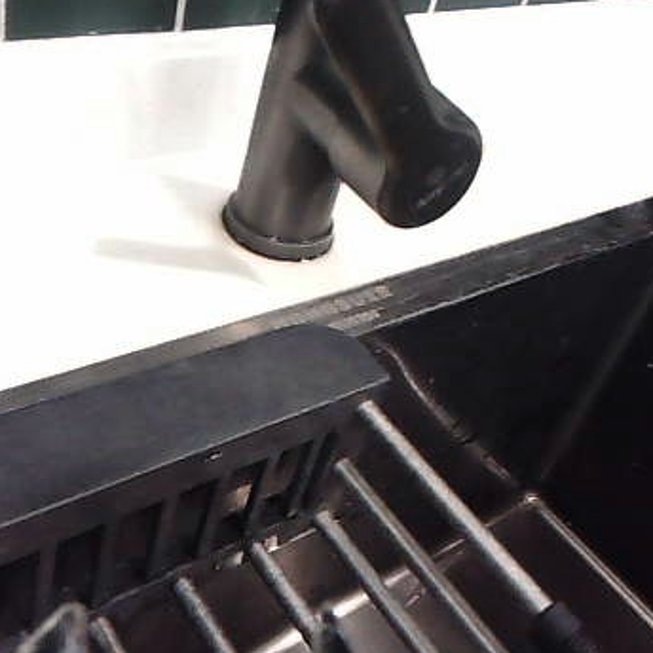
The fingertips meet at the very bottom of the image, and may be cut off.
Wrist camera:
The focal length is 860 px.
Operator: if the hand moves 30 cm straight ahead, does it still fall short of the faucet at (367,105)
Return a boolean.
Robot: false
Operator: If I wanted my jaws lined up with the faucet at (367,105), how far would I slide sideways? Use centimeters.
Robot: 3.2 to the right
